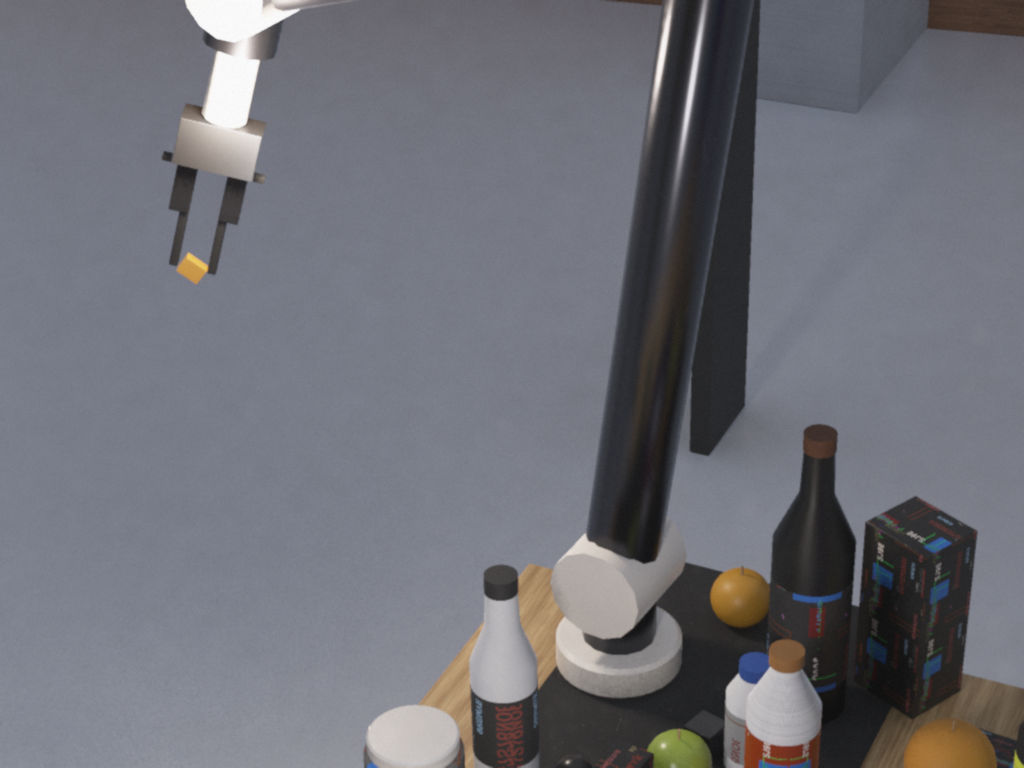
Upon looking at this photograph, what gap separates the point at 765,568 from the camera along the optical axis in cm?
325.0

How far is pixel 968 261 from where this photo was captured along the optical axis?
411.7 centimetres

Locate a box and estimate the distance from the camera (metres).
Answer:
(914,606), 1.941 metres

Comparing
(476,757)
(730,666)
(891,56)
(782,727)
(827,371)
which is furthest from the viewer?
(891,56)

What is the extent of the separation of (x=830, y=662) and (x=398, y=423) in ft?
5.781

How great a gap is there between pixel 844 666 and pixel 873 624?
0.051 metres

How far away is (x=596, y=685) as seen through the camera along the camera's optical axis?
203.0 centimetres

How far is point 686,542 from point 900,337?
30.51 inches

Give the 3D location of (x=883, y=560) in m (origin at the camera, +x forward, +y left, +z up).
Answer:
(1.954, -0.342, -0.163)

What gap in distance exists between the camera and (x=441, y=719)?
1830 mm

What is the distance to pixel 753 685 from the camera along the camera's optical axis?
74.47 inches

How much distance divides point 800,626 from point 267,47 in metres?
0.741

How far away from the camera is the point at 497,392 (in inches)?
146.68

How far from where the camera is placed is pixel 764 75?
4.797 meters

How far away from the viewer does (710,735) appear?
1940 millimetres

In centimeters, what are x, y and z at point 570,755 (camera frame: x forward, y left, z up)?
(191.5, -5.3, -33.5)

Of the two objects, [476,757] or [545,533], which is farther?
[545,533]

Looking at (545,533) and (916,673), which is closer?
(916,673)
